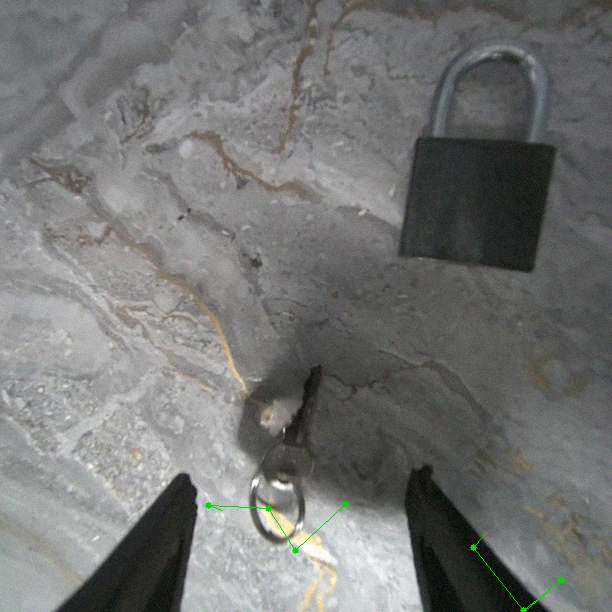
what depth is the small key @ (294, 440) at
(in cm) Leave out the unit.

11.0

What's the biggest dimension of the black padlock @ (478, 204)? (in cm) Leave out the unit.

5.3

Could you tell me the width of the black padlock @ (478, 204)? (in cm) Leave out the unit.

3.2

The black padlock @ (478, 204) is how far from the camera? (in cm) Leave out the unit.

8.2

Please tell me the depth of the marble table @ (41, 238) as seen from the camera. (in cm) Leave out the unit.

12.4

